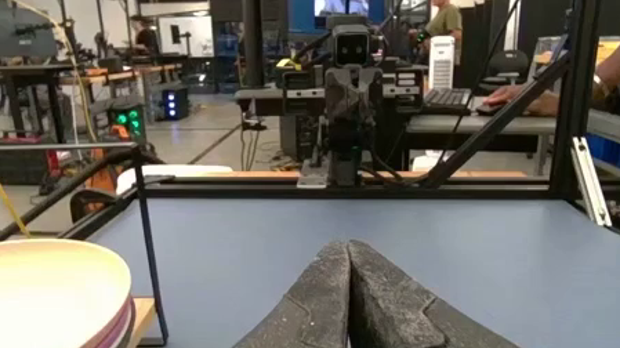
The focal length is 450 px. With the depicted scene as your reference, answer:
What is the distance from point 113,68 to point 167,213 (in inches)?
170.76

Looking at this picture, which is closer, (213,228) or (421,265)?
(421,265)

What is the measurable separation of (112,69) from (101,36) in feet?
1.615

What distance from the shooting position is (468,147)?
73.1 cm

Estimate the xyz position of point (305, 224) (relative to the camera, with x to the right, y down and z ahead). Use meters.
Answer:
(-0.006, 0.073, 0.647)

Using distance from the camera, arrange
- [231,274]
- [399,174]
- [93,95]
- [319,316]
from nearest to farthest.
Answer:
[319,316] < [231,274] < [399,174] < [93,95]

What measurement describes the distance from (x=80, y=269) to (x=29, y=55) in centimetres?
429.9

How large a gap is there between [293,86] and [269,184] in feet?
0.864

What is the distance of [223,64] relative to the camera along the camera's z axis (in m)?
5.247

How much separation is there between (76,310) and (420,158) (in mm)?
872

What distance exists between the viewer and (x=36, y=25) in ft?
12.688

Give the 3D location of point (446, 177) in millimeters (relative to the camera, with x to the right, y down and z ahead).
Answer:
(229, 6, 748)

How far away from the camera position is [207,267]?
0.526 meters

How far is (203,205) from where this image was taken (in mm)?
739

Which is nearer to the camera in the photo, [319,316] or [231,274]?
[319,316]

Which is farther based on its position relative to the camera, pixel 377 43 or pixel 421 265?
pixel 377 43

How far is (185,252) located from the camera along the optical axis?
57.0cm

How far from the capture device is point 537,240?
22.28 inches

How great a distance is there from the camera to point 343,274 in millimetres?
83

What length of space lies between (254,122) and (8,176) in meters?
3.847

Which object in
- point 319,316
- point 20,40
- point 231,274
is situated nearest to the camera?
point 319,316

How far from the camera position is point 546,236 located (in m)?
0.580

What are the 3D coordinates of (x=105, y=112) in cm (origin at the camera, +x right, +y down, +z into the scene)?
(-199.4, -59.9, 436.6)
